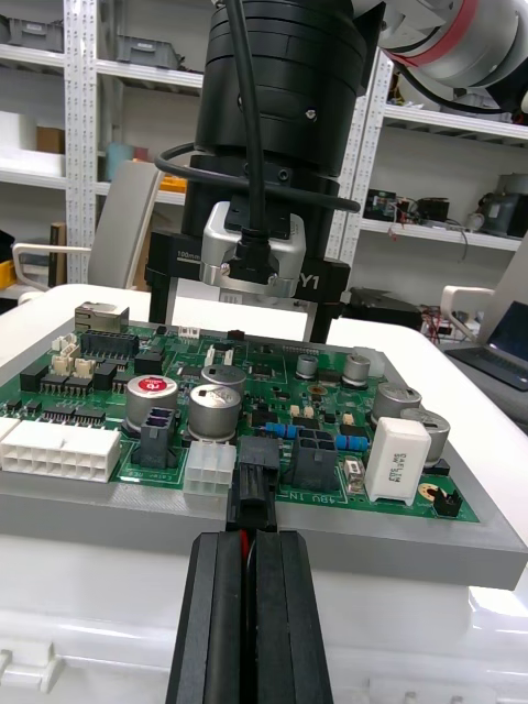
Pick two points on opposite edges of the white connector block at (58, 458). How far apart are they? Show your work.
Actual size ≈ 1.6 cm
Opposite edges: (57, 477), (62, 425)
Size in the image = √((62 - 57)² + (477 - 425)²) = 52 px
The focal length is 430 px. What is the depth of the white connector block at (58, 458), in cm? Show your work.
Depth = focal length · actual size / size in the image = 430 · 1.6 / 52 = 13.2 cm
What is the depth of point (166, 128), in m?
2.547
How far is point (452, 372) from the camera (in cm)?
68.9
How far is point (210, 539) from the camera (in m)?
0.100
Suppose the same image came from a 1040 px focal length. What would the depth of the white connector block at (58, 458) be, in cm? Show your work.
Depth = focal length · actual size / size in the image = 1040 · 1.6 / 52 = 32.0 cm
